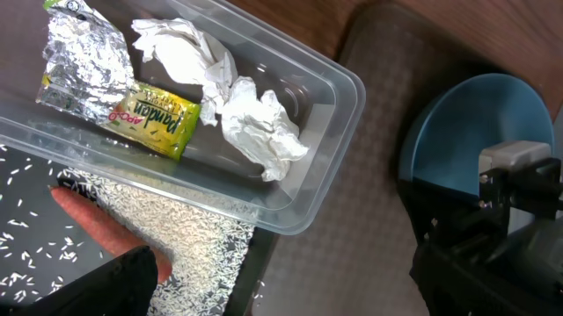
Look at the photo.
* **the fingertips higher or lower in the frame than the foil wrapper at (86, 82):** lower
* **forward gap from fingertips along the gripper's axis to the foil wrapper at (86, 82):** 17.2 centimetres
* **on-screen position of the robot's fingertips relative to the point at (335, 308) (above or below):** above
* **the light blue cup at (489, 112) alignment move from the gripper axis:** right 25.0 centimetres / down 2.9 centimetres
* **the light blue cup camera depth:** 34.3 centimetres
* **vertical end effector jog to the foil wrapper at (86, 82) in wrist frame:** up 2.4 centimetres
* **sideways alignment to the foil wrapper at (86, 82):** left 16.6 centimetres
